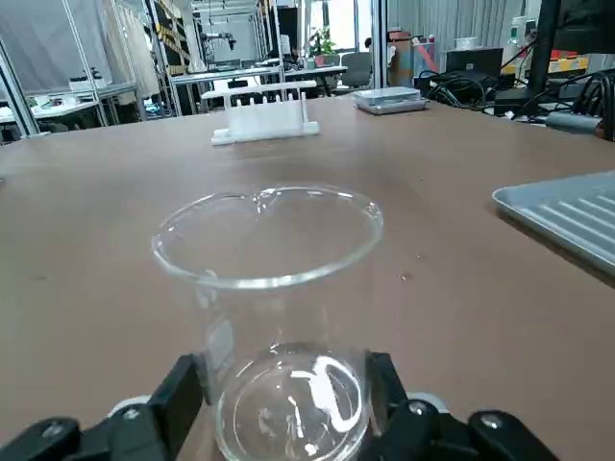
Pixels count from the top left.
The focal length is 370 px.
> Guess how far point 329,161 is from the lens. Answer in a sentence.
Looking through the camera, point 329,161 is about 56.3 cm away.
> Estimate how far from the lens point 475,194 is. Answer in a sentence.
From the lens, point 475,194 is about 39.1 cm away.
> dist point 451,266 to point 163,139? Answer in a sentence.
The actual distance between point 451,266 and point 163,139 is close to 79.6 cm.
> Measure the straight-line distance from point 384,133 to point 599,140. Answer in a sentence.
Point 599,140 lies at a distance from point 384,133 of about 32.6 cm.
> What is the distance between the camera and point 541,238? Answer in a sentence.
Seen from the camera, point 541,238 lies at a depth of 29.3 cm.
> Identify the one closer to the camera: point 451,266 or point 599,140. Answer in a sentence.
Measured from the camera, the closer of point 451,266 and point 599,140 is point 451,266.
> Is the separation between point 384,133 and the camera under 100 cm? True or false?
True
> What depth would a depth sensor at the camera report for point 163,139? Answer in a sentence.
The depth of point 163,139 is 88.1 cm.
